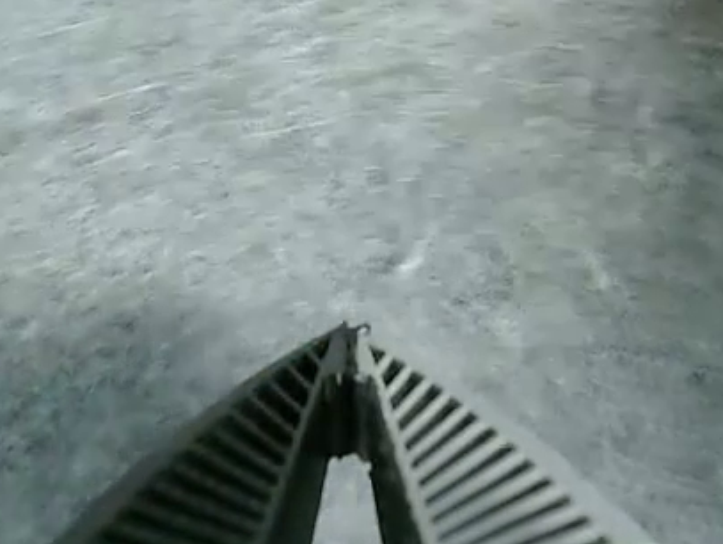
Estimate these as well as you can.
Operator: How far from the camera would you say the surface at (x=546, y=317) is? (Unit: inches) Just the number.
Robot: 7.1
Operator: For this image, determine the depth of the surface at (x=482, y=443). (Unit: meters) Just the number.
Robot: 0.101
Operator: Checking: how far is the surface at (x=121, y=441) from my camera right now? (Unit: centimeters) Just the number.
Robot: 17.6
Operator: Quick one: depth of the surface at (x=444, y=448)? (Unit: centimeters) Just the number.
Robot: 10.1
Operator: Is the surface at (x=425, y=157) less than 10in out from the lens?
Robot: yes
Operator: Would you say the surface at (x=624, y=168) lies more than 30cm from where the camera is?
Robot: no
